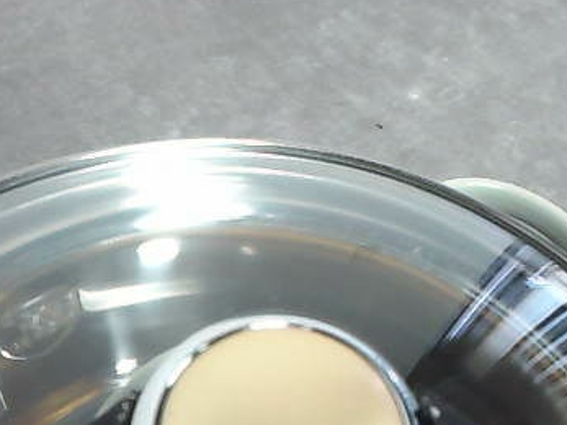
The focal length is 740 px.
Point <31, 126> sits 42.2 cm from the camera.
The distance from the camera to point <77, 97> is 44.2 cm.
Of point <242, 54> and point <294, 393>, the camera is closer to point <294, 393>.
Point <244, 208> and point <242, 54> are 30.5 cm apart.
